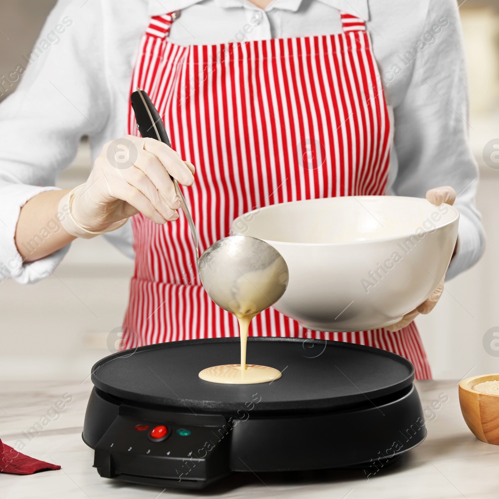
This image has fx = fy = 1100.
### Range to the electric crepe maker (m)? Number only.
0.95

### What's the spatial distance between the black cooking plate at pixel (286, 355) and the electric crepe maker at pixel (247, 418) (m)? Number only.
0.20

### Find the depth of the black cooking plate. Give it in m. Number only.
1.15

### Which lies at the greater depth: the white ceramic mixing bowl at pixel (355, 257) or the white latex glove at pixel (436, 295)?
white latex glove

